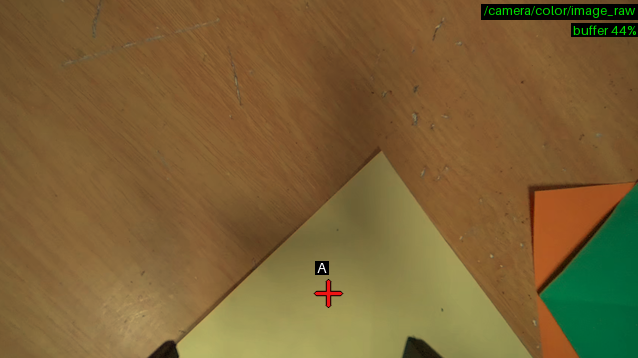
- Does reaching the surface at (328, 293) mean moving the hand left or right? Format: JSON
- {"estimate": "right"}
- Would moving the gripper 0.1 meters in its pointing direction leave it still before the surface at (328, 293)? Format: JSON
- {"estimate": false}
